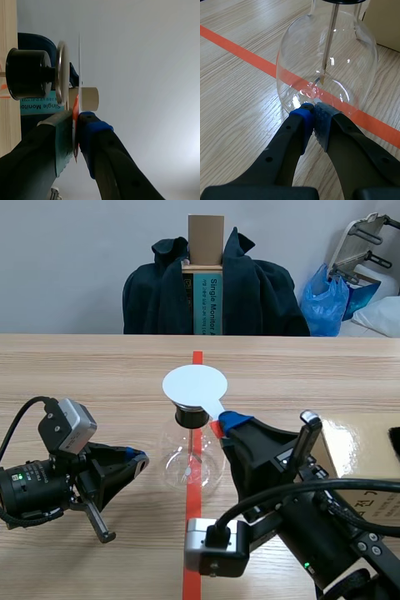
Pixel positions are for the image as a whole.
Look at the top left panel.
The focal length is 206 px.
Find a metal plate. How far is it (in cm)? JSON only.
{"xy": [61, 72], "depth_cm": 13.7}
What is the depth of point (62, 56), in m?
0.143
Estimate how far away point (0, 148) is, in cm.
39.2
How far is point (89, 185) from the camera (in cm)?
226.1
